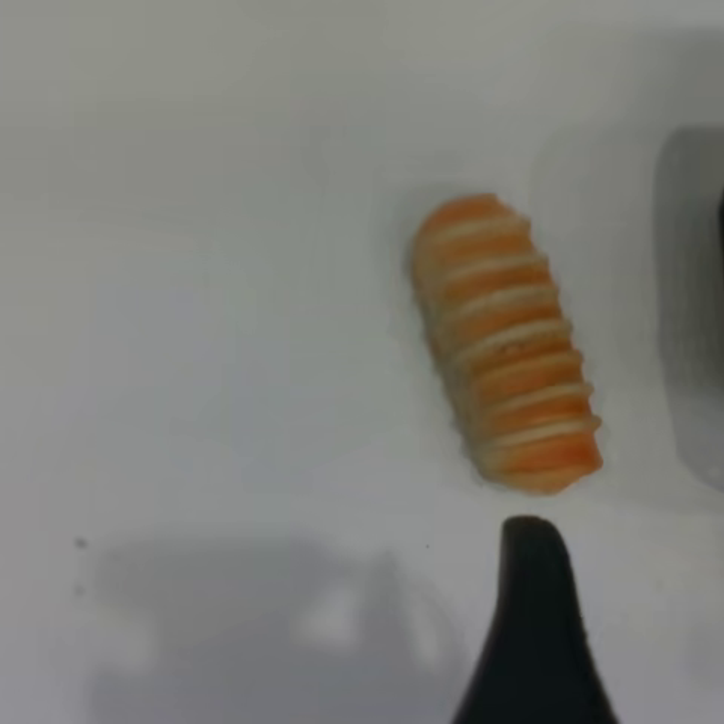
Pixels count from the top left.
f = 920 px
Q: Is the bread less than 9.4 centimetres wide? Return a boolean.
A: true
Q: With the wrist camera held in place, toward which side should the bread be moved to centre it horizontally in the image?
A: left
